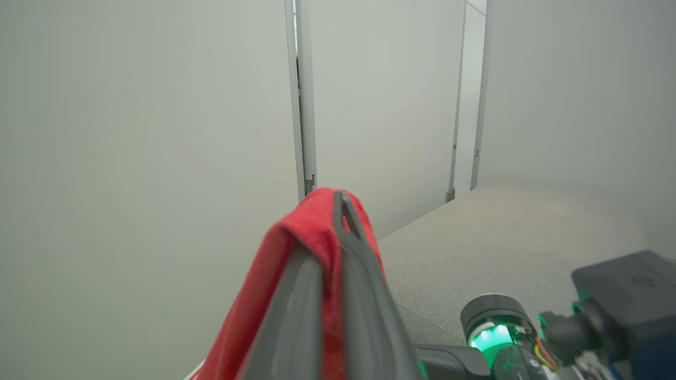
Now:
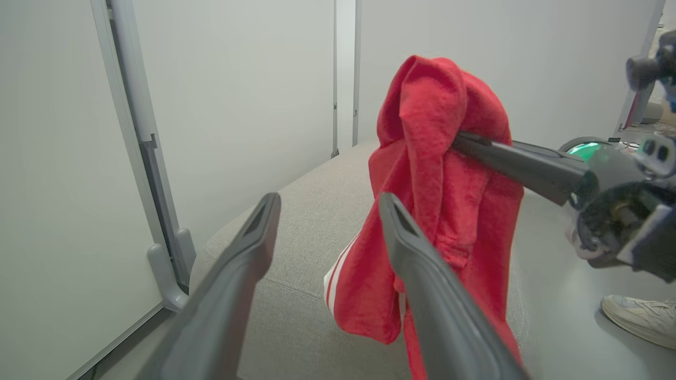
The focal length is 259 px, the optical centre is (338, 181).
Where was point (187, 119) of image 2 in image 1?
[336, 163]
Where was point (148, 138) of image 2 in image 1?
[310, 177]
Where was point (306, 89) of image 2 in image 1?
[427, 134]
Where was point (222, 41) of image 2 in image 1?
[366, 103]
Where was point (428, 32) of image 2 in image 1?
[567, 79]
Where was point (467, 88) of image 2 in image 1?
moved
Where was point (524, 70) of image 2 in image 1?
out of view
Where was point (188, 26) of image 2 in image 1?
[345, 95]
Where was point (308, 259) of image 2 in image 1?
[432, 297]
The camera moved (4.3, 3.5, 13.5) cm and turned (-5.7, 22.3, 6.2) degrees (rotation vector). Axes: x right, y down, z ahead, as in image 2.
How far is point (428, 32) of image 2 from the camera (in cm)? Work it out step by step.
In image 1: (567, 79)
Lens distortion: too large to triangulate
Depth ≈ 111.9 cm
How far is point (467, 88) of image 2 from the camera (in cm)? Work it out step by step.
In image 1: it moved, so can't triangulate
Depth ≈ 15.5 cm
